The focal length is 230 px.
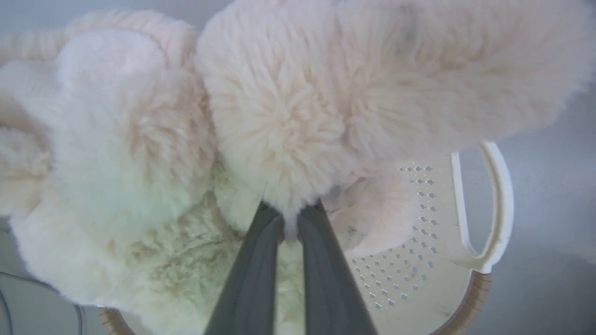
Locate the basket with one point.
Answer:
(498, 218)

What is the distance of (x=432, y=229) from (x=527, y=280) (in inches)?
9.07

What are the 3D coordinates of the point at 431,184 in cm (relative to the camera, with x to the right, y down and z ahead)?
(13.0, 2.1, 21.3)

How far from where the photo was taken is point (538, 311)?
0.29m

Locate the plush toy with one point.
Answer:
(288,121)

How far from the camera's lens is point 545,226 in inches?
11.29

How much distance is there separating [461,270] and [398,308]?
6.6cm

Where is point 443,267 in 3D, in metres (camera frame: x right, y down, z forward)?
(0.131, 0.092, 0.194)

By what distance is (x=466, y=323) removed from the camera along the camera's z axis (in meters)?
0.16

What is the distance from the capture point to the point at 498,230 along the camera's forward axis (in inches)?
6.01

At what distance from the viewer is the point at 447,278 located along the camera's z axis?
188 mm

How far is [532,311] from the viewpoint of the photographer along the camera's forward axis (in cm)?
28.8

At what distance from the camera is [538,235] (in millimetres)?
289

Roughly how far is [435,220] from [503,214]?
6.5 centimetres

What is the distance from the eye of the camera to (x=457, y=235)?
187mm
